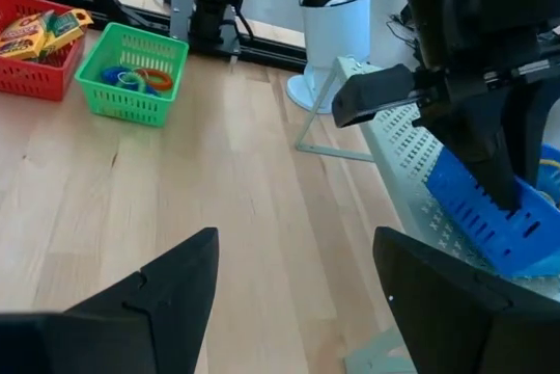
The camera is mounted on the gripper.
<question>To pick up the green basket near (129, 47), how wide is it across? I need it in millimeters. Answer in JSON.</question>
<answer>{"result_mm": 139}</answer>
